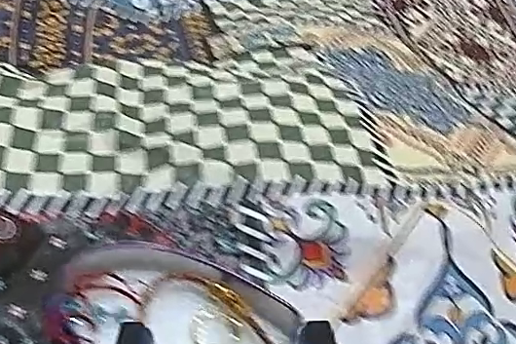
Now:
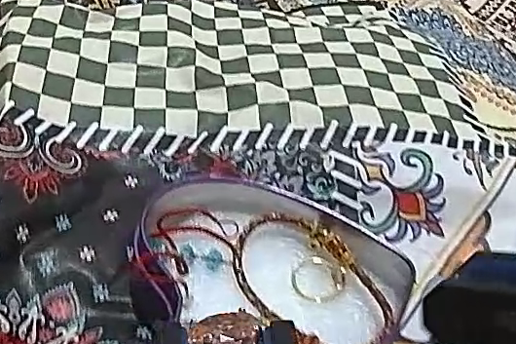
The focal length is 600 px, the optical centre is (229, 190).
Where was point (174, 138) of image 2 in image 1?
[96, 201]
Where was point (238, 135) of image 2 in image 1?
[153, 196]
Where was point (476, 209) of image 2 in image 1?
[380, 254]
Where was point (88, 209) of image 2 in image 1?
[20, 268]
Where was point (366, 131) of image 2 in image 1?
[273, 185]
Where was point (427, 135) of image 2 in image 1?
[333, 186]
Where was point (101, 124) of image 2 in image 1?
[31, 190]
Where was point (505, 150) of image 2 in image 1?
[415, 193]
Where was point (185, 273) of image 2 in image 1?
[93, 329]
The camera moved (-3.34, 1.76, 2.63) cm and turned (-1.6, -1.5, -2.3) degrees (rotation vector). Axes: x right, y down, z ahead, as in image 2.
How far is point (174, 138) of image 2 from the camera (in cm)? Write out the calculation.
Match in image 1: (96, 201)
Lens distortion: small
With the camera's turn undone = (96, 201) rotated by (1.6, 1.5, 2.3) degrees = (112, 179)
Disparity in x = 112 - 174 = -62 px
Pixels from centre = 112 - 229 = -117 px
Depth = (focal length · move right - pixels from centre · move ahead) / disparity = (600 · (-3.34) - (-117) · 2.63) / (-62) = (-2004 - (-307.71)) / (-62) = -1696.29 / (-62) = 27.4 cm
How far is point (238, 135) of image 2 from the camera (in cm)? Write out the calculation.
Match in image 1: (153, 196)
Lens distortion: small
With the camera's turn undone = (153, 196) rotated by (1.6, 1.5, 2.3) degrees = (169, 177)
Disparity in x = 169 - 238 = -69 px
Pixels from centre = 169 - 229 = -60 px
Depth = (focal length · move right - pixels from centre · move ahead) / disparity = (600 · (-3.34) - (-60) · 2.63) / (-69) = (-2004 - (-157.8)) / (-69) = -1846.2 / (-69) = 26.8 cm
